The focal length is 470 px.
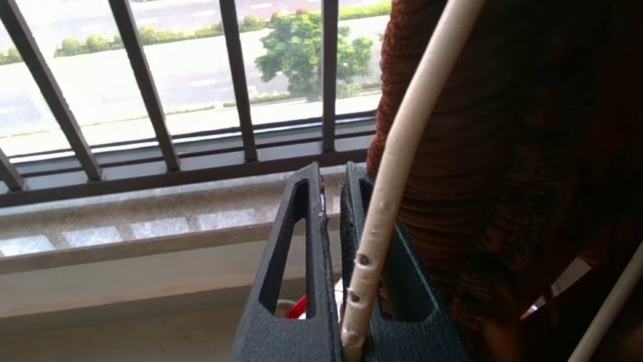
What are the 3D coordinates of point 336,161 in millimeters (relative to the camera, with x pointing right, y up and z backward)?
(25, 34, -831)

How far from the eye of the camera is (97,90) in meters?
0.737

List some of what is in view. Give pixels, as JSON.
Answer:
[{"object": "hanger", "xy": [406, 142]}]

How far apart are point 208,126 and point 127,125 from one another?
0.456 feet

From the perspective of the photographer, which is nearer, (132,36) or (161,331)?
(132,36)

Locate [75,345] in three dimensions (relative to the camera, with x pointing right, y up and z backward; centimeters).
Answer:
(-51.9, -34.6, -94.1)

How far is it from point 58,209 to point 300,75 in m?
0.502

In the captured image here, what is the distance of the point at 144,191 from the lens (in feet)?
2.805

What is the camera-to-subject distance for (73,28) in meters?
0.663

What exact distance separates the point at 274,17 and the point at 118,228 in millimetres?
449

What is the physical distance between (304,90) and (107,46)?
0.318m

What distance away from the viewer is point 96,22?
665 millimetres

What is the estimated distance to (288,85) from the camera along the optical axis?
802mm

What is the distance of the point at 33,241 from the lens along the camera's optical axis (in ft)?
2.569

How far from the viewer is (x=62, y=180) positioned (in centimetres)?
80.4

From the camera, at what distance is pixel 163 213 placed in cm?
83.1

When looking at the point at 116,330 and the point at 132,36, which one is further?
the point at 116,330
